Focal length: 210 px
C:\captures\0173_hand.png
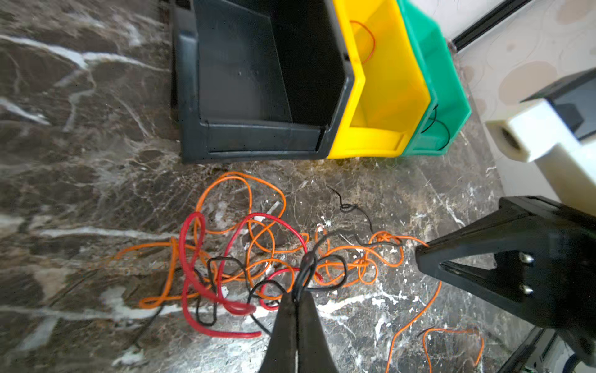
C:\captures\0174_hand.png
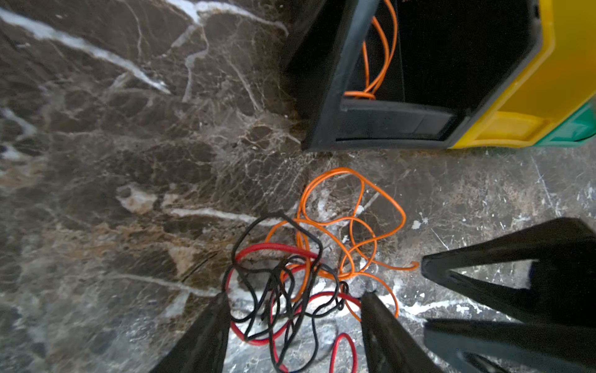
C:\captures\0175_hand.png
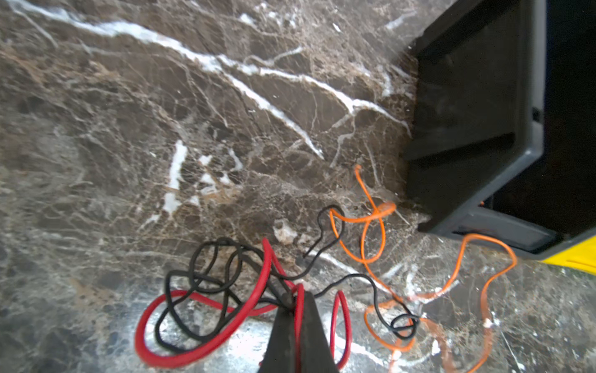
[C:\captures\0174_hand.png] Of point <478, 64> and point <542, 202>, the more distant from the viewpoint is point <542, 202>.
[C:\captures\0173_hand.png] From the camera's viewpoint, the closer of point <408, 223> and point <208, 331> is point <208, 331>.
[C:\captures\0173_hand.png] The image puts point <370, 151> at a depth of 22.3 centimeters.
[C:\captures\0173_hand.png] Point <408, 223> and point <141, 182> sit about 30.1 centimeters from each other.
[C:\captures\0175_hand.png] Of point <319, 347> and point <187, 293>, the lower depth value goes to point <319, 347>.
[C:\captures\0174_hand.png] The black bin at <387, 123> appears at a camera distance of 12.0 centimeters.
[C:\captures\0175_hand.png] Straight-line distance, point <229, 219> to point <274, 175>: 3.8 centimeters.
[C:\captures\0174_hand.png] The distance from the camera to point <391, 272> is 16.9 centimeters.
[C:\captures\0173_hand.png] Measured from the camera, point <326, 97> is 17.3 centimeters away.
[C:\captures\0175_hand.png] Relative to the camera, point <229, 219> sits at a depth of 12.6 centimeters.
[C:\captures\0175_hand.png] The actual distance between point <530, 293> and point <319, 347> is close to 26.9 centimeters.
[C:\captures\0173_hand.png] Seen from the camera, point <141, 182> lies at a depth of 14.0 centimeters.
